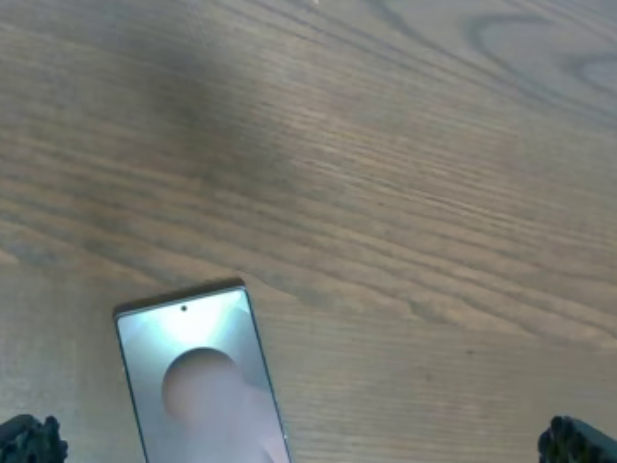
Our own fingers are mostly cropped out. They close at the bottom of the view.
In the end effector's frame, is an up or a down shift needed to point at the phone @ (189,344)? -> down
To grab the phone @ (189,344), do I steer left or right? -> left
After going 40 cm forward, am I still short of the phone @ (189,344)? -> no
